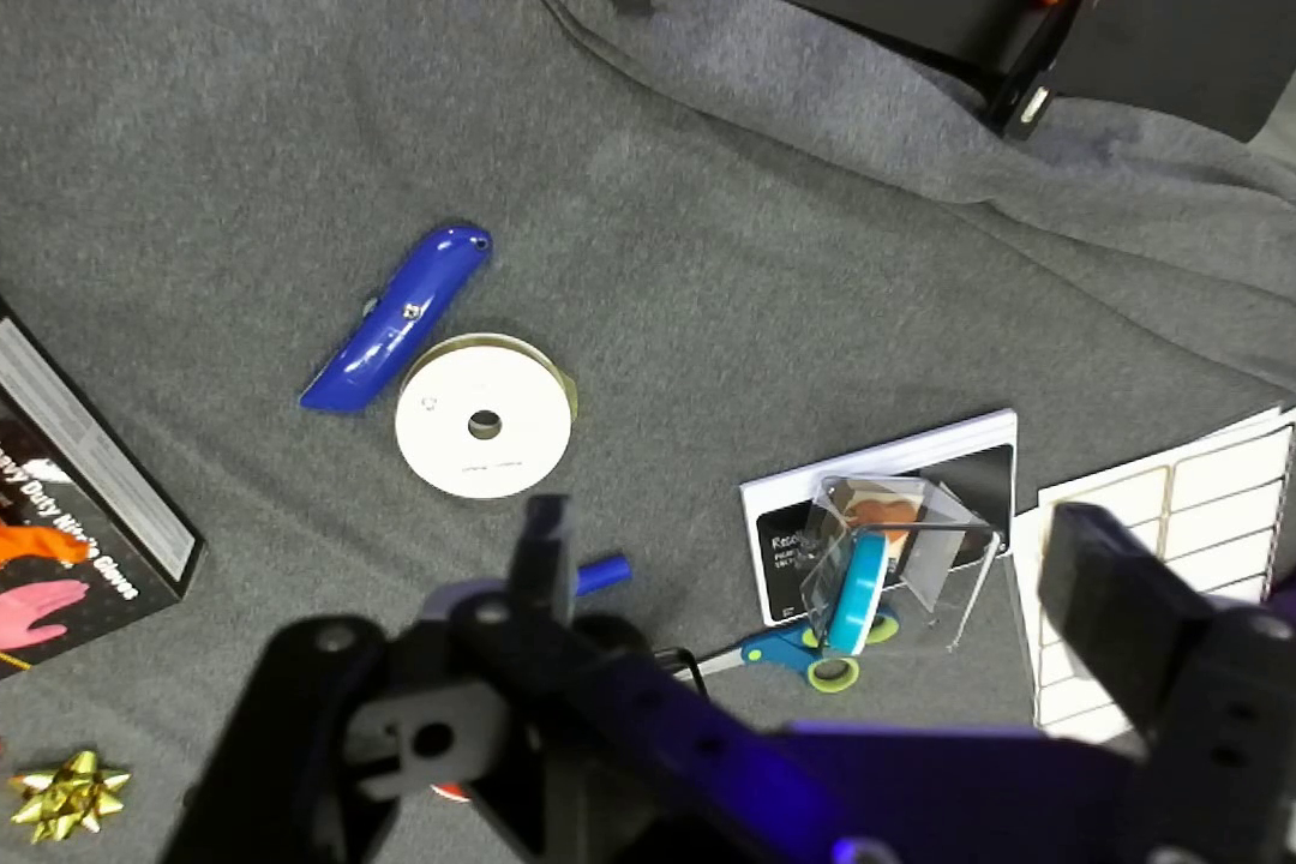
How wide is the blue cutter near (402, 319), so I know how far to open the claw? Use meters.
0.033 meters
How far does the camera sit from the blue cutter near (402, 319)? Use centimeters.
48.5 centimeters
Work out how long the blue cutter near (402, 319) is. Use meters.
0.136 meters
